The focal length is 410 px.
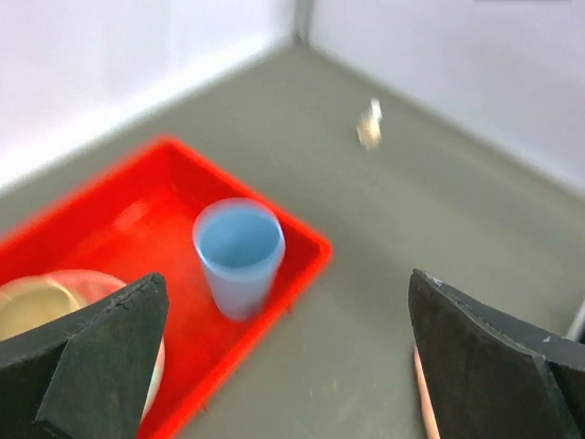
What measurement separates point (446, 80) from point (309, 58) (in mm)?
282

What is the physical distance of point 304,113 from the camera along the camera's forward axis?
0.759 metres

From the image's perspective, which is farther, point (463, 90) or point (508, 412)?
point (463, 90)

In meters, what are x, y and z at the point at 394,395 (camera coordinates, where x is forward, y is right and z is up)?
(0.460, 0.114, -0.197)

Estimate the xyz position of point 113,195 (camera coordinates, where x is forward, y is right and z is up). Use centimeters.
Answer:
(53.2, -23.3, 3.2)

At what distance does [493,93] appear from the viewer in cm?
73.1

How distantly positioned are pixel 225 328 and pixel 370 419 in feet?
0.627

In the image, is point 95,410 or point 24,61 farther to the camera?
point 24,61

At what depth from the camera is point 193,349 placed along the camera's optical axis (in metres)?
0.468

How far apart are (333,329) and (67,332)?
17.33 inches

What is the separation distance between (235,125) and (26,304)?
437 mm

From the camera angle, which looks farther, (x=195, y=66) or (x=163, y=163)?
(x=195, y=66)

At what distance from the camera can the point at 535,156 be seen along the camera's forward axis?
0.726 metres

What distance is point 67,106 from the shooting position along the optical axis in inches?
24.56

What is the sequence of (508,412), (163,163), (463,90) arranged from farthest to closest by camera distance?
(463,90) > (163,163) > (508,412)

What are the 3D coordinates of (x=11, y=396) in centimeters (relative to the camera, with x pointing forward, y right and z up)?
(6.5, -4.6, -2.9)

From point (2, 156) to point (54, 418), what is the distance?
64.7 cm

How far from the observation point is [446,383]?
111 mm

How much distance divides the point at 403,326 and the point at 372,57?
1.910ft

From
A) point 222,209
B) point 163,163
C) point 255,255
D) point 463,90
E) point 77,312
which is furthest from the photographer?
point 463,90

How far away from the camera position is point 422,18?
2.451ft

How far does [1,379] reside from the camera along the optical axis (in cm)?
6.3

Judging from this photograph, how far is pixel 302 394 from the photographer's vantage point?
45.2 centimetres
